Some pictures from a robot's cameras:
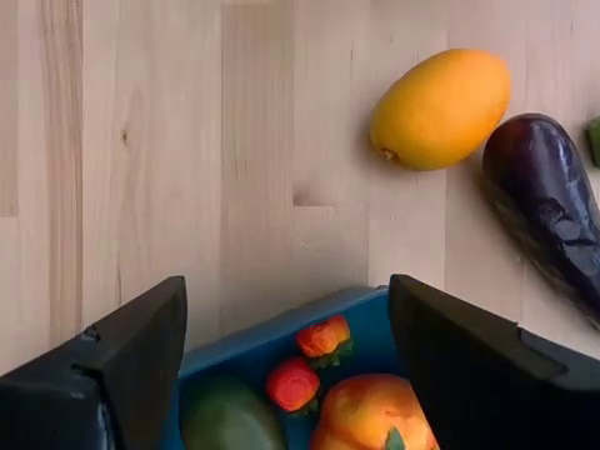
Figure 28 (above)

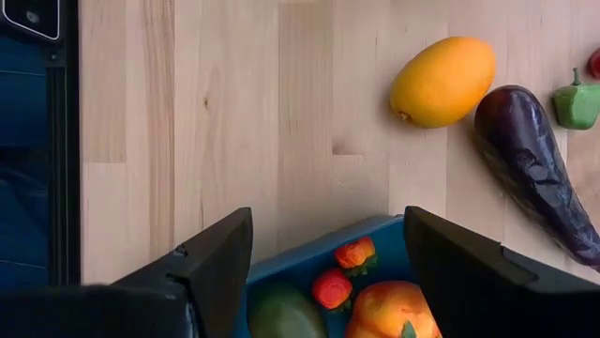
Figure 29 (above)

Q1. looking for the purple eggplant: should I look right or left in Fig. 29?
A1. Right.

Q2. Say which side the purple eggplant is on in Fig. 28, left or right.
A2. Right.

